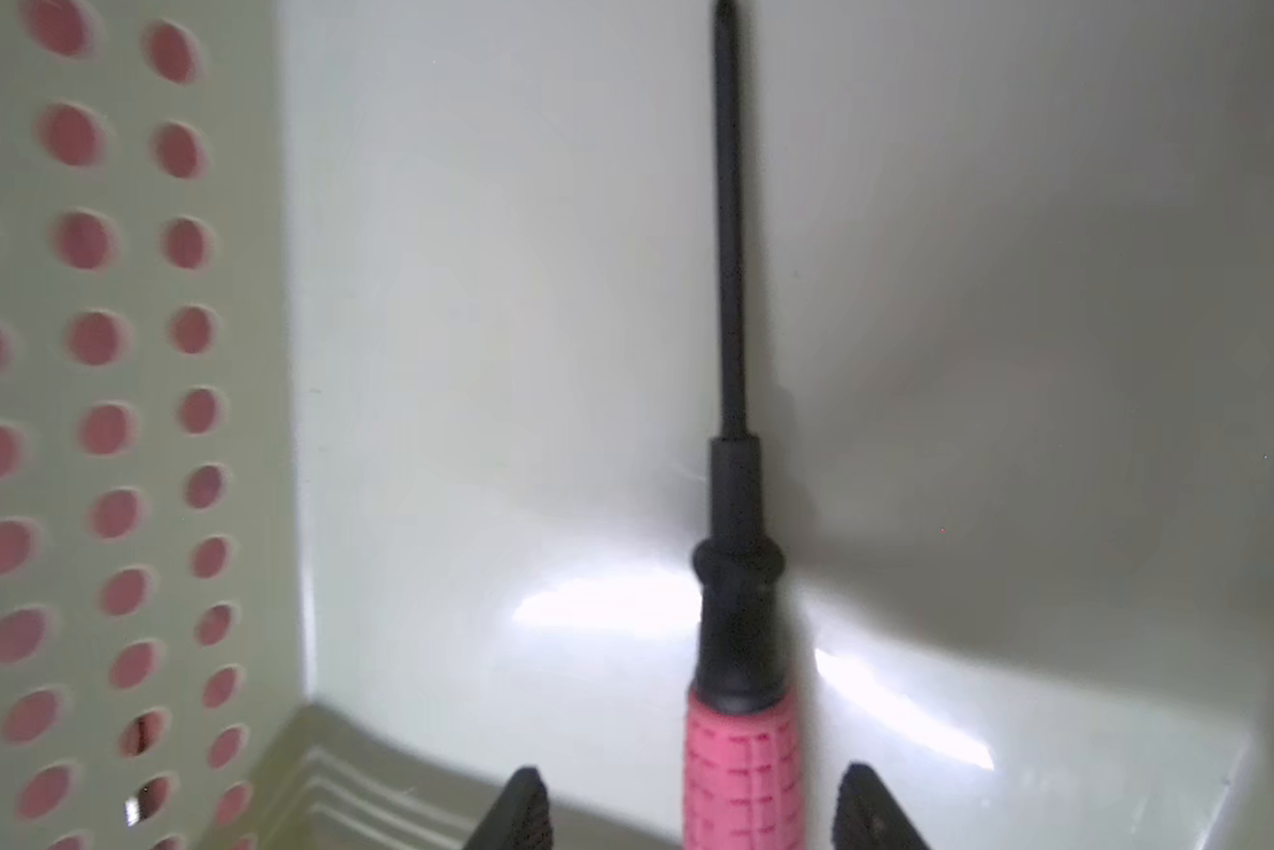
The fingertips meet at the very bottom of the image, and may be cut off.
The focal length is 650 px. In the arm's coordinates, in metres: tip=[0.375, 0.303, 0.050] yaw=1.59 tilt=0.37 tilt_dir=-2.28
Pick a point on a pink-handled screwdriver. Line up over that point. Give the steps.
Pink-handled screwdriver: at (739, 821)
Spot straight below the gripper: (736, 730)
Error right in the image ~ 0.001 m
Error up in the image ~ -0.015 m
Image right, in the arm's axes = (cos(yaw), sin(yaw)) = (cos(1.59), sin(1.59)) = (-0.019, 1.000)
Image up, in the arm's axes = (-sin(yaw), cos(yaw)) = (-1.000, -0.019)
Move = error right * image right + error up * image up = 0.001 * (-0.019, 1.000) + (-0.015) * (-1.000, -0.019) = (0.015, 0.001) m
Goal = tip + move = (0.375, 0.303) + (0.015, 0.001) = (0.390, 0.304) m
Length of the move = sqrt(0.015**2 + 0.001**2) = 0.015 m
Lined up before moving (within 0.02 m)? 0.015 < 0.02, so yes
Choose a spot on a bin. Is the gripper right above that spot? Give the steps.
Bin: at (504, 265)
Spot straight below the gripper: (736, 730)
Error right in the image ~ -0.048 m
Error up in the image ~ 0.073 m
Image right, in the arm's axes = (cos(yaw), sin(yaw)) = (cos(1.59), sin(1.59)) = (-0.019, 1.000)
Image up, in the arm's axes = (-sin(yaw), cos(yaw)) = (-1.000, -0.019)
Move = error right * image right + error up * image up = -0.048 * (-0.019, 1.000) + 0.073 * (-1.000, -0.019) = (-0.072, -0.049) m
Goal = tip + move = (0.375, 0.303) + (-0.072, -0.049) = (0.303, 0.254) m
Length of the move = sqrt((-0.072)**2 + (-0.049)**2) = 0.087 m
Lined up (within 0.02 m)? 0.087 >= 0.02, so no
